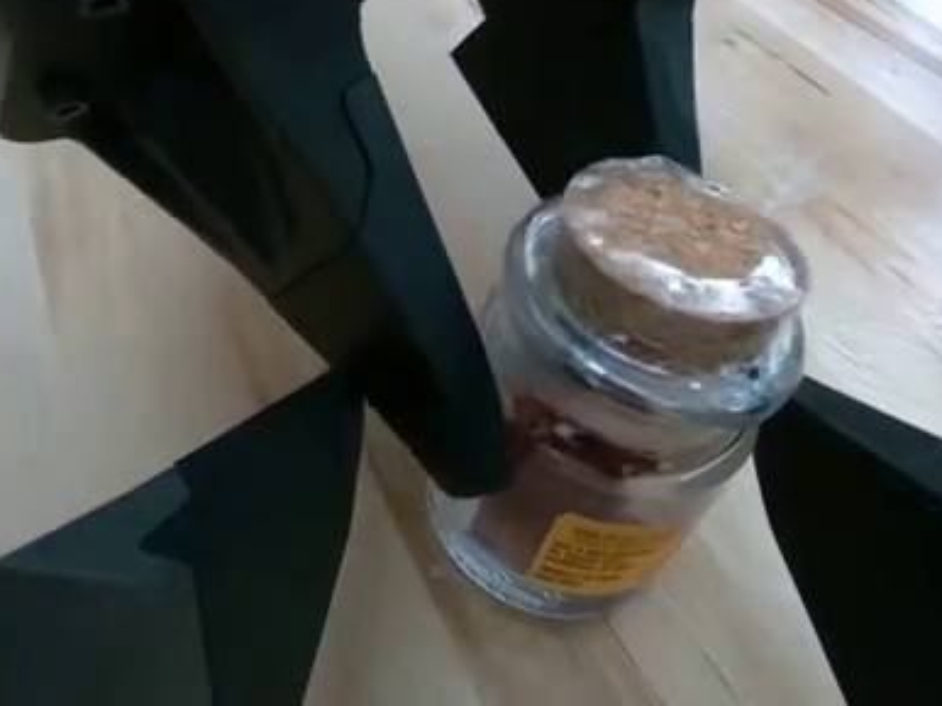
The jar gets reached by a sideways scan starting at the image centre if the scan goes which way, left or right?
Right.
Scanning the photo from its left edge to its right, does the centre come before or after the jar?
Before.
